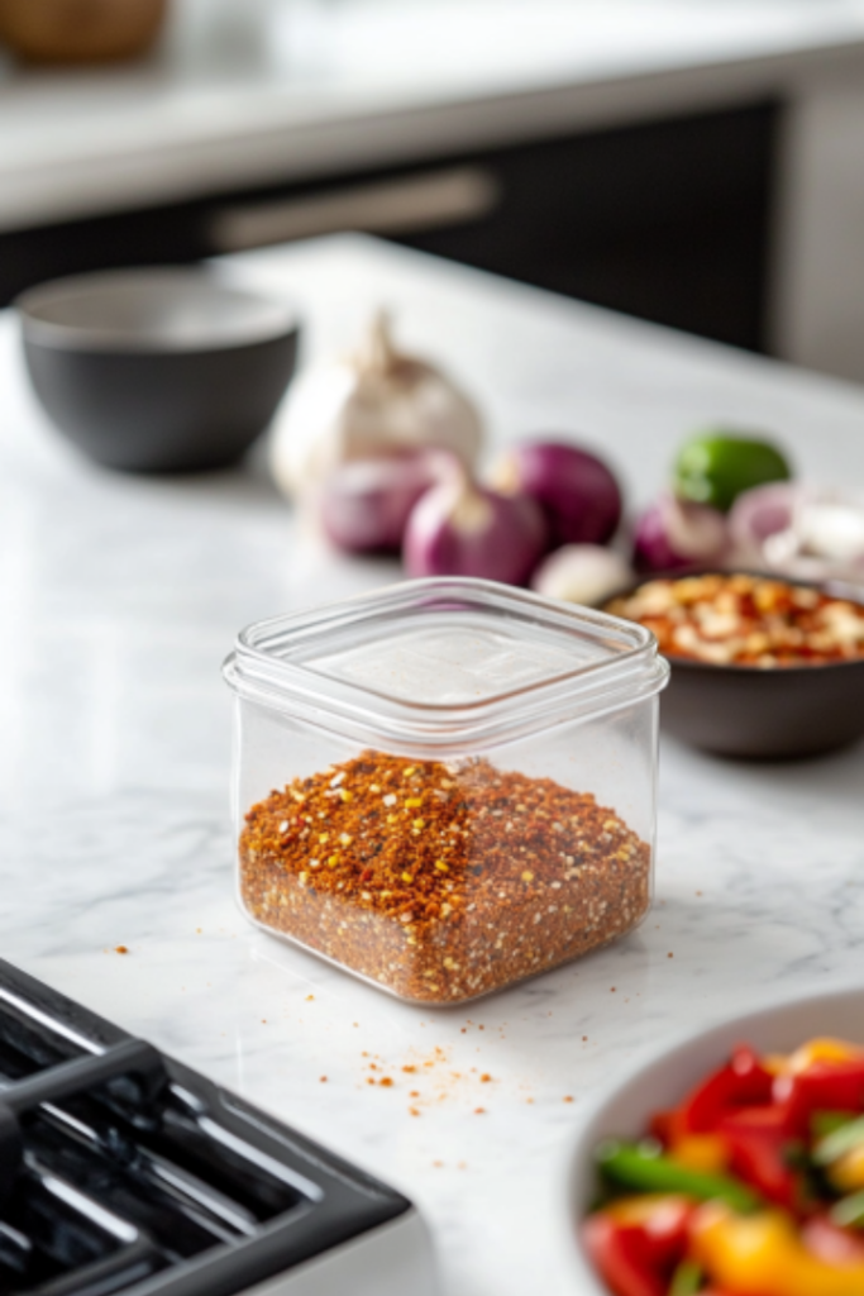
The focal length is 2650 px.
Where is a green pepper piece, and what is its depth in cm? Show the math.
Pixel: (669, 1176)
Edges: (597, 1153), (759, 1201)
Apparent span = sqrt((759 - 597)**2 + (1201 - 1153)**2) = 169 px
Actual span ~ 3.8 cm
Depth = focal length * actual span / apparent span = 2650 * 3.8 / 169 = 59.6 cm
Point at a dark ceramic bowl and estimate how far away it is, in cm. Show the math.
Pixel: (158, 365)
Edges: (25, 348), (287, 380)
Apparent span = sqrt((287 - 25)**2 + (380 - 348)**2) = 264 px
Actual span ~ 12.1 cm
Depth = focal length * actual span / apparent span = 2650 * 12.1 / 264 = 121.5 cm
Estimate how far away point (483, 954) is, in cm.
73.2
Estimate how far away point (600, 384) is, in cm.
139.3
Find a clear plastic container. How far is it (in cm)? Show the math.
Pixel: (447, 785)
Edges: (233, 789), (653, 780)
Apparent span = sqrt((653 - 233)**2 + (789 - 780)**2) = 420 px
Actual span ~ 11.9 cm
Depth = focal length * actual span / apparent span = 2650 * 11.9 / 420 = 75.1 cm
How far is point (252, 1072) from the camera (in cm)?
71.1
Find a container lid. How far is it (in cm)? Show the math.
Pixel: (445, 662)
Edges: (224, 670), (663, 662)
Apparent span = sqrt((663 - 224)**2 + (670 - 662)**2) = 439 px
Actual span ~ 12.6 cm
Depth = focal length * actual span / apparent span = 2650 * 12.6 / 439 = 76.1 cm
